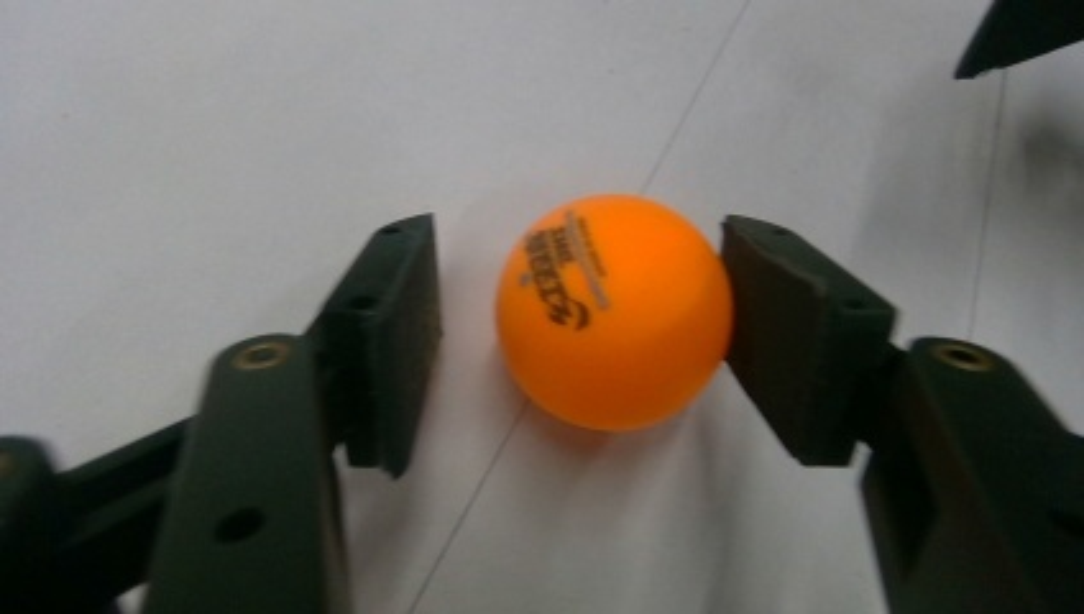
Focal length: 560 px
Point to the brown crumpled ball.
not in this picture
